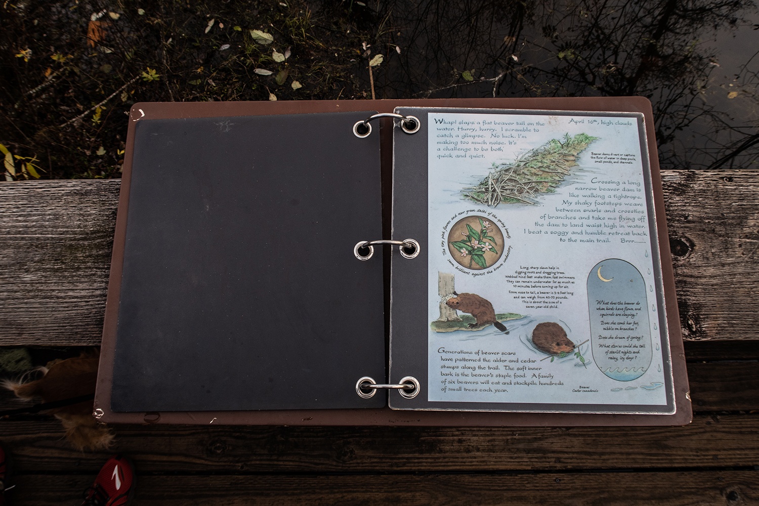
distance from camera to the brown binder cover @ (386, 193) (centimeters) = 49.7
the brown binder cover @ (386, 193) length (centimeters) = 54.9
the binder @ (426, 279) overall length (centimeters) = 53.6
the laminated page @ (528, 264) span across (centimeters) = 27.0
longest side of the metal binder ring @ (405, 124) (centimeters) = 6.8
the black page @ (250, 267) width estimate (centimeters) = 25.2
